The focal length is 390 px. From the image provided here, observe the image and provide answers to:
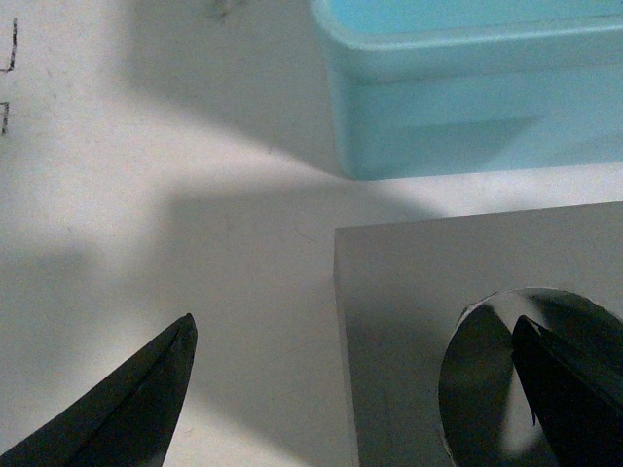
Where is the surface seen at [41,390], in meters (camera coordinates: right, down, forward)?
(-0.120, 0.067, 0.171)

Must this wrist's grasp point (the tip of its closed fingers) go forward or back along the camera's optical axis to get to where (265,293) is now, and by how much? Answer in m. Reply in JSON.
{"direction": "forward", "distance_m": 0.075}

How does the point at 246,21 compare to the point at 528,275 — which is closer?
the point at 528,275

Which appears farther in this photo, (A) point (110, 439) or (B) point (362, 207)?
(B) point (362, 207)

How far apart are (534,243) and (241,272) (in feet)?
0.401

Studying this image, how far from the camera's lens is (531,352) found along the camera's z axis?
0.304 ft

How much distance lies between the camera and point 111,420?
0.216 feet

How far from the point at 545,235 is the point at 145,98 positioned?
196 millimetres

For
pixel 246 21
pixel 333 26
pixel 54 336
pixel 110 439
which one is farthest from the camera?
pixel 246 21

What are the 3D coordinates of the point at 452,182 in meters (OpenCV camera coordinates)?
(0.067, -0.027, 0.185)

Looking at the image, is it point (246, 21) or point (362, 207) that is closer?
point (362, 207)

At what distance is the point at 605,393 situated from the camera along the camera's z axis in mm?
72

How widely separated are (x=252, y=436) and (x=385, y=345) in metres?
0.102

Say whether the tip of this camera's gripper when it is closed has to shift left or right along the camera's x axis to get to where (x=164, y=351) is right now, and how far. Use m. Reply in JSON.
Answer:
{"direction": "left", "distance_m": 0.041}

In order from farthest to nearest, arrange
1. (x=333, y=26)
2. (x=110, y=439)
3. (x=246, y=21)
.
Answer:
1. (x=246, y=21)
2. (x=333, y=26)
3. (x=110, y=439)

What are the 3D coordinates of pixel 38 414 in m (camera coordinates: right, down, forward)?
(-0.119, 0.077, 0.169)

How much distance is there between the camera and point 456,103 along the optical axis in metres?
0.112

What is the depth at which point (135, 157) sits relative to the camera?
19.6 cm

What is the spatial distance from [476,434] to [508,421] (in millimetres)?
11

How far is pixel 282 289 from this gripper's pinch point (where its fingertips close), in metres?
0.079

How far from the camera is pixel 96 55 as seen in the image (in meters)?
0.212

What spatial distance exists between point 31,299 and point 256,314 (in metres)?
0.107

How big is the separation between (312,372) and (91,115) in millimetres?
173

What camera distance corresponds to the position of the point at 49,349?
0.175 m

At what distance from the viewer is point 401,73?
0.095 m

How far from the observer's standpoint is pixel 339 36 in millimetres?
86

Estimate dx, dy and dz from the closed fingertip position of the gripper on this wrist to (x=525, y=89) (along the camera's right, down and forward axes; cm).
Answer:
(5.0, -6.2, 0.4)
